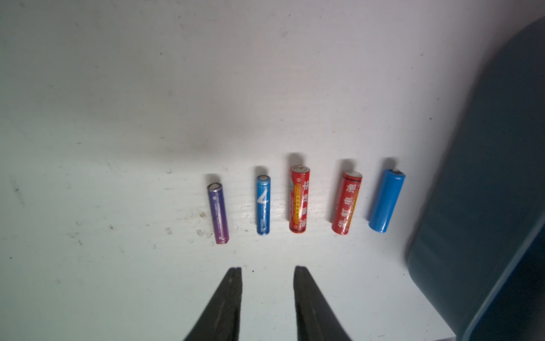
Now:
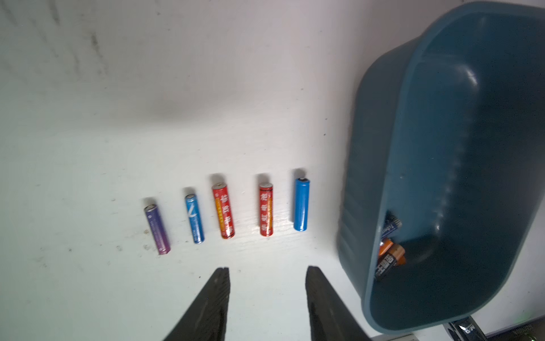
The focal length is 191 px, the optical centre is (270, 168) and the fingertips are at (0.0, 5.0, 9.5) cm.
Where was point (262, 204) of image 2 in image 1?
[346, 196]
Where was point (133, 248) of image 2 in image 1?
[184, 232]
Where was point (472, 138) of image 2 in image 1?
out of view
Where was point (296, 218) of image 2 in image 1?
[375, 216]
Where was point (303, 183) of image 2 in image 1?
[396, 176]
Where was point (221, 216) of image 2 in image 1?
[298, 206]
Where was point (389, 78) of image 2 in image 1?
out of view
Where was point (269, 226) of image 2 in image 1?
[347, 224]
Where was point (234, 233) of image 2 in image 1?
[305, 227]
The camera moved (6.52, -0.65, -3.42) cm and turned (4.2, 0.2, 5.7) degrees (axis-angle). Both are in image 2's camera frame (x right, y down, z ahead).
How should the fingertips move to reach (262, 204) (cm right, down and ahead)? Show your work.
In image 1: (346, 196)
Lens distortion: small
Corrected for the turn = (346, 196) rotated by (-4.2, -0.2, -5.7) degrees = (349, 203)
Disparity in x = 349 − 262 = 87 px
Pixels from centre = 349 − 270 = 79 px
Depth = (focal length × move right − pixels from centre × move ahead) / disparity = (191 × 6.52 − 79 × (-3.42)) / 87 = (1245.32 − (-270.18)) / 87 = 1515.5 / 87 = 17.4 cm
Right of the camera ≈ -0.7 cm
Down from the camera ≈ 3.1 cm
Offset = (right, down, depth) − fingertips = (-0.7, 3.1, 17.4) − (0.0, 5.0, 9.5) = (-0.7, -1.9, 7.9) cm
Between the fingers? no
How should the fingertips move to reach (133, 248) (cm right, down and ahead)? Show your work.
In image 1: (184, 232)
Lens distortion: small
Corrected for the turn = (184, 232) rotated by (-4.2, -0.2, -5.7) degrees = (188, 257)
Disparity in x = 188 − 133 = 55 px
Pixels from centre = 188 − 270 = -82 px
Depth = (focal length × move right − pixels from centre × move ahead) / disparity = (191 × 6.52 − (-82) × (-3.42)) / 55 = (1245.32 − 280.44) / 55 = 964.88 / 55 = 17.5 cm
Right of the camera ≈ -12.6 cm
Down from the camera ≈ 7.0 cm
Offset = (right, down, depth) − fingertips = (-12.6, 7.0, 17.5) − (0.0, 5.0, 9.5) = (-12.6, 2.0, 8.0) cm
Between the fingers? no
